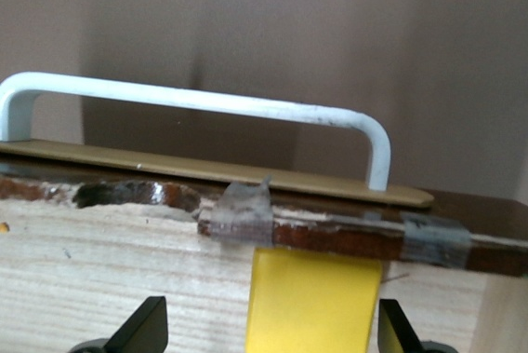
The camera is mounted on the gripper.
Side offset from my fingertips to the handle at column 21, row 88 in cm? 10.4 centimeters to the left, approximately.
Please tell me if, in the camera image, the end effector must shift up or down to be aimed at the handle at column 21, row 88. That's a move up.
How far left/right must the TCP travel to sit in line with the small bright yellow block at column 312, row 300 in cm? 1.6 centimeters to the right, more or less.
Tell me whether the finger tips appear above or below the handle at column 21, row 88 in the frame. The finger tips appear below the handle at column 21, row 88 in the frame.
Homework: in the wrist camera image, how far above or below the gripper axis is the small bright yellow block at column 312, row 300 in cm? Move 1.2 centimeters up.
